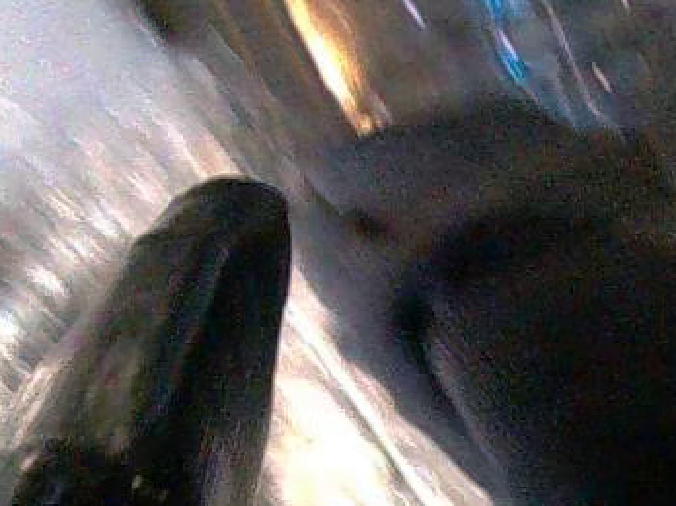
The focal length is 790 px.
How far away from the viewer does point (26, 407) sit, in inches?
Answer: It's about 2.5 in away.
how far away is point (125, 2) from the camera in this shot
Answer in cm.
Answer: I'd estimate 22.4 cm.
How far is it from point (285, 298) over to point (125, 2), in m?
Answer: Roughly 0.157 m in a straight line.
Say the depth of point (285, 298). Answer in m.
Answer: The depth is 0.095 m.
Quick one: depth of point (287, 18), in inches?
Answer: About 10.0 in from the camera.
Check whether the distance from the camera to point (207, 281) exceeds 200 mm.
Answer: No
